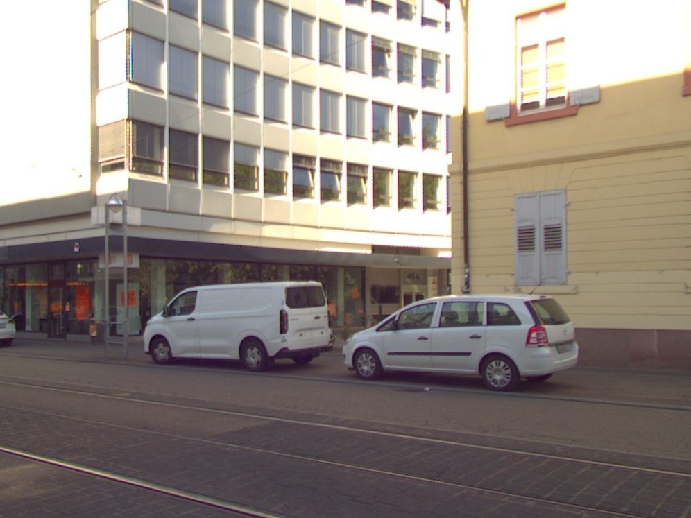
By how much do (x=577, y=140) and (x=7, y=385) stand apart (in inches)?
496

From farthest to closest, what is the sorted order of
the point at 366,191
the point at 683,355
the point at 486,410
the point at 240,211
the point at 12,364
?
the point at 366,191, the point at 240,211, the point at 12,364, the point at 683,355, the point at 486,410

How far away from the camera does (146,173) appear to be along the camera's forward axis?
100ft

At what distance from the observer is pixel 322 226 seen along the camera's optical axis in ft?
108

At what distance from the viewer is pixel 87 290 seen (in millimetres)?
30623

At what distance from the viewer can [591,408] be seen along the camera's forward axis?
35.0 ft

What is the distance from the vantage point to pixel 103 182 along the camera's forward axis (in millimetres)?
25277

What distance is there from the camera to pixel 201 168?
27.4 metres

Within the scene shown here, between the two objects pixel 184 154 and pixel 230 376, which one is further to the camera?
pixel 184 154

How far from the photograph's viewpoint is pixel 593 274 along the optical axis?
15.5 meters

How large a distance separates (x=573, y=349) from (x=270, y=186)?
20.2 m

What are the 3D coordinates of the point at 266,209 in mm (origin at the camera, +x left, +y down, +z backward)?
(3524, -2114, -30225)

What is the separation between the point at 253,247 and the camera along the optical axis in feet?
97.5

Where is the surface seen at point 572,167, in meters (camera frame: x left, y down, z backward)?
(-4.80, -1.90, -15.89)

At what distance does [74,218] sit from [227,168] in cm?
662

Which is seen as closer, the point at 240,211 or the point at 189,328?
the point at 189,328

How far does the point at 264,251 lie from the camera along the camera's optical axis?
28.0 meters

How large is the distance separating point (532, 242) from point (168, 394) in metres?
8.87

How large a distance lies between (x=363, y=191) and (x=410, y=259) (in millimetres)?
5486

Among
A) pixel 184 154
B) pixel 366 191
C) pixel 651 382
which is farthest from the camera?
pixel 366 191

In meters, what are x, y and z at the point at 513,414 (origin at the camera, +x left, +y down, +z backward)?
(-2.32, 2.13, -10.12)

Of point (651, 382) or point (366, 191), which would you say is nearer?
point (651, 382)

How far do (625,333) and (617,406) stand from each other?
450 cm
